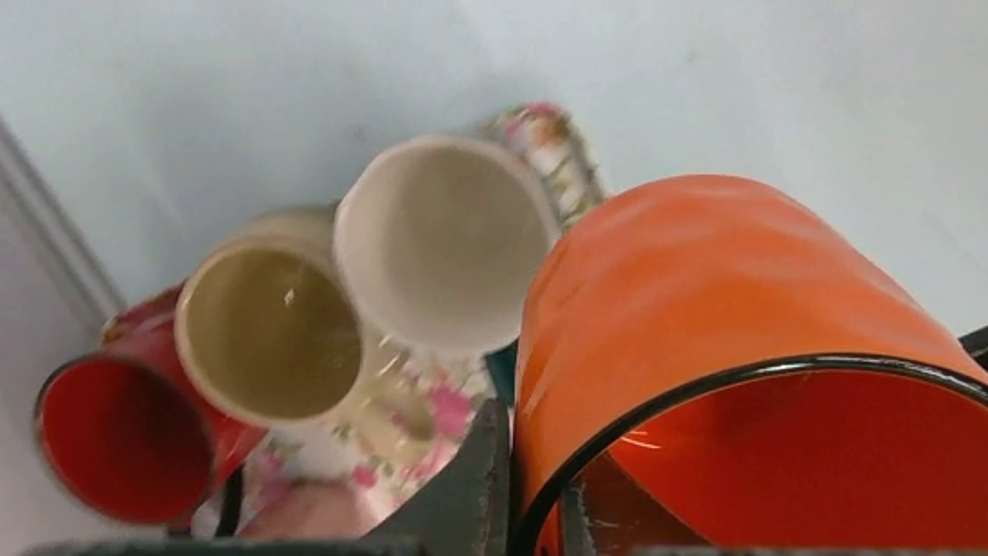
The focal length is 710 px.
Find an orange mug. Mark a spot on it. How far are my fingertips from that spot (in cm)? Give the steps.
Where the fingertips would meet: pixel (540, 414), depth ≈ 14.9 cm
Orange mug: pixel (713, 344), depth ≈ 9.2 cm
Ahead = object depth − fingertip depth = 9.2 − 14.9 = -5.7 cm
Right of the fingertips ≈ 2.3 cm
Down from the fingertips ≈ -1.6 cm
Straight-line distance = √(ahead² + right² + down²) = √((-5.7)² + 2.3² + (-1.6)²) = 6.4 cm
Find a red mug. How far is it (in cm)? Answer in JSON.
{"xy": [134, 441], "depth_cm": 36.3}
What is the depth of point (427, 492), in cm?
9.5
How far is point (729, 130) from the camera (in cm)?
35.0
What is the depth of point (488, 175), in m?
0.288
